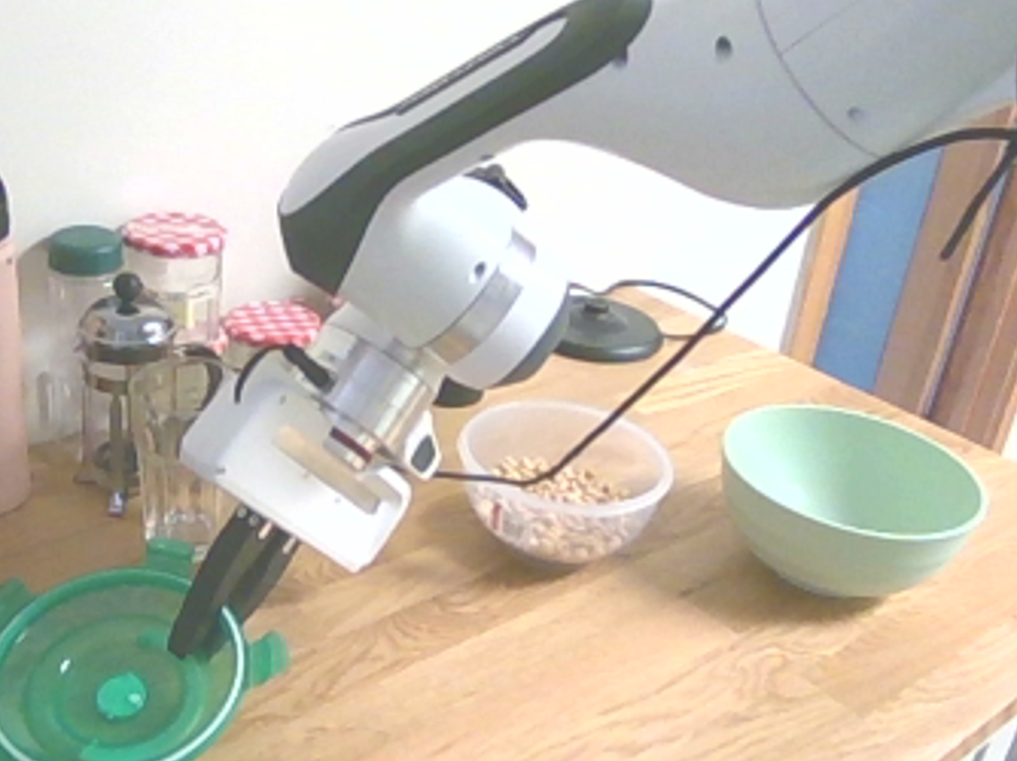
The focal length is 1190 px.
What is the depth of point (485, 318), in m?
0.662
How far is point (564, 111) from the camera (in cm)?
54.4
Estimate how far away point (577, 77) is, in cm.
53.3
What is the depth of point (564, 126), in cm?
54.9
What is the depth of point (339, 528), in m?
0.791
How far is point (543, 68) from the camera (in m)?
0.540
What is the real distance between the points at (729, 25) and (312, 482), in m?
0.379
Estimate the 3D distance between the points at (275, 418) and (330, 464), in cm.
7.4
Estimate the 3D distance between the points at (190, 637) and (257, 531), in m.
0.079
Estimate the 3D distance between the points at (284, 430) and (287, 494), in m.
0.045
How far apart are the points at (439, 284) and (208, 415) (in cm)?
15.8
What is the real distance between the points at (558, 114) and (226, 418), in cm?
26.5
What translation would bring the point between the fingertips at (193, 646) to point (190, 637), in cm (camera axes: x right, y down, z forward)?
-0.1, -0.8, -1.1
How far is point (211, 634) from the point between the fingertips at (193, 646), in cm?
1.8
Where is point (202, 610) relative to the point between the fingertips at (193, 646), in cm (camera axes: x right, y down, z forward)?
0.7, -2.5, -1.0
